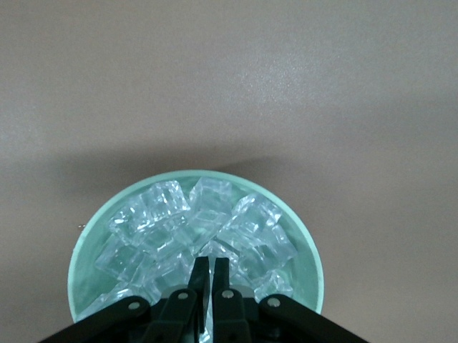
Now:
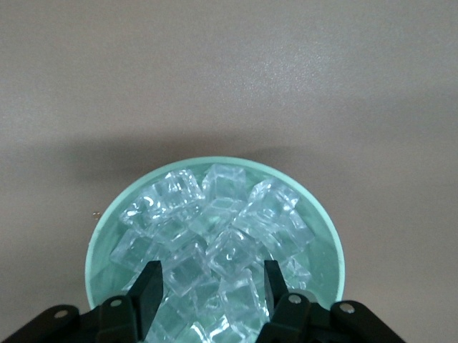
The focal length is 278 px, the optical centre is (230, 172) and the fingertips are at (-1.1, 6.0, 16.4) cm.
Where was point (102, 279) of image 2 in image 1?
[85, 288]
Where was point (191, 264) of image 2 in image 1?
[174, 274]
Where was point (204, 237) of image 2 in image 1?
[188, 248]
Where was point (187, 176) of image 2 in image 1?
[173, 188]
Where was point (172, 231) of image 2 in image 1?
[158, 240]
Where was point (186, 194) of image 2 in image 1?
[171, 206]
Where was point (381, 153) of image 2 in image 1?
[359, 160]
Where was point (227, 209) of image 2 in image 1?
[212, 221]
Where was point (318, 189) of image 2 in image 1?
[299, 197]
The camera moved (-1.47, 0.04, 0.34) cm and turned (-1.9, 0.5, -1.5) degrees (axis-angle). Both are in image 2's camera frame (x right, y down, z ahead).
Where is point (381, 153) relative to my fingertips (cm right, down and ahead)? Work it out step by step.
Same point in image 1: (359, 160)
Lens distortion: small
Without the rotation = (359, 160) rotated by (1.9, -0.5, 1.5) degrees = (357, 154)
Shift in x = 357 − 381 = -24 px
Pixels from centre = 357 − 230 = 127 px
Depth = (focal length × move right − pixels from centre × move ahead) ÷ shift = (278 × (-1.47) − 127 × 0.34) ÷ (-24) = (-408.66 − 43.18) ÷ (-24) = -451.84 ÷ (-24) = 18.8 cm
Right of the camera = (x − centre x) × depth ÷ focal length = (381 − 230) × 18.8 ÷ 278 = 10.2 cm
Down from the camera = (y − centre y) × depth ÷ focal length = (153 − 172) × 18.8 ÷ 278 = -1.3 cm
Offset = (right, down, depth) − fingertips = (10.2, -1.3, 18.8) − (-1.1, 6.0, 16.4) = (11.3, -7.3, 2.4) cm
Between the fingers? no
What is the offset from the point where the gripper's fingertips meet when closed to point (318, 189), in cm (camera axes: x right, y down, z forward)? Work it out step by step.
Same point in image 1: (299, 197)
Lens distortion: small
Without the rotation = (299, 197) rotated by (1.9, -0.5, 1.5) degrees = (296, 189)
Shift in x = 296 − 318 = -22 px
Pixels from centre = 296 − 230 = 66 px
Depth = (focal length × move right − pixels from centre × move ahead) ÷ shift = (278 × (-1.47) − 66 × 0.34) ÷ (-22) = (-408.66 − 22.44) ÷ (-22) = -431.1 ÷ (-22) = 19.6 cm
Right of the camera = (x − centre x) × depth ÷ focal length = (318 − 230) × 19.6 ÷ 278 = 6.2 cm
Down from the camera = (y − centre y) × depth ÷ focal length = (189 − 172) × 19.6 ÷ 278 = 1.2 cm
Offset = (right, down, depth) − fingertips = (6.2, 1.2, 19.6) − (-1.1, 6.0, 16.4) = (7.3, -4.8, 3.2) cm
Between the fingers? no
